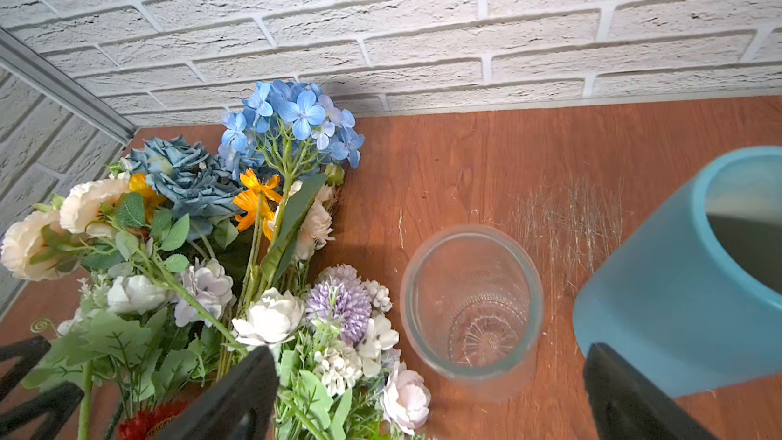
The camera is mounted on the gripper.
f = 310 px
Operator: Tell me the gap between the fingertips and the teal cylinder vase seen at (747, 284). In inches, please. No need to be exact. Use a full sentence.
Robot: Measured from the fingertips, the teal cylinder vase seen at (747, 284) is 5 in away.
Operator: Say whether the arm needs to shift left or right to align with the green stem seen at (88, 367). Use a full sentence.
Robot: Relative to the end effector, the green stem seen at (88, 367) falls on the left.
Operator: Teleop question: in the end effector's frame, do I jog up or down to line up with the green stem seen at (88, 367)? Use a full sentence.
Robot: To aim directly at the green stem seen at (88, 367), the end effector must shift, in its own frame, down.
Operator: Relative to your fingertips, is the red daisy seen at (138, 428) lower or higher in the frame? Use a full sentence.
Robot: In the frame, the red daisy seen at (138, 428) appears lower than the fingertips.
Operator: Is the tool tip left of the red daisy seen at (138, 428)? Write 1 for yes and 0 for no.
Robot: 0
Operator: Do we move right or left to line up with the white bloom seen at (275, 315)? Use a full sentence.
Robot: The white bloom seen at (275, 315) is positioned to the gripper's left.
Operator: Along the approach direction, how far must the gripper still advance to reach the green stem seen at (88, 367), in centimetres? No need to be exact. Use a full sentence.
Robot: Moving straight along its axis, the tool tip reaches the level of the green stem seen at (88, 367) after 15 cm.
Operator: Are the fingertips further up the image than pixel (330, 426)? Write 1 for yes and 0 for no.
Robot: 1.
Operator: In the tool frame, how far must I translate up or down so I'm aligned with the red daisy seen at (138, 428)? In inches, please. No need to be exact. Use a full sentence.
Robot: In the end effector's frame, the vertical correction needed to align with the red daisy seen at (138, 428) is 9 in down.
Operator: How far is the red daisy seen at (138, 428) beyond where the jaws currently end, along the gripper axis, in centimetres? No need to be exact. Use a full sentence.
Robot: Along the tool axis, the red daisy seen at (138, 428) sits beyond the tool tip by 11 cm.
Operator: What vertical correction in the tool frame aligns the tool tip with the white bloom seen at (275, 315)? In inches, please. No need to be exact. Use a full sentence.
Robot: The gripper's vertical error to the white bloom seen at (275, 315), expressed in its own frame, is 5 in down.
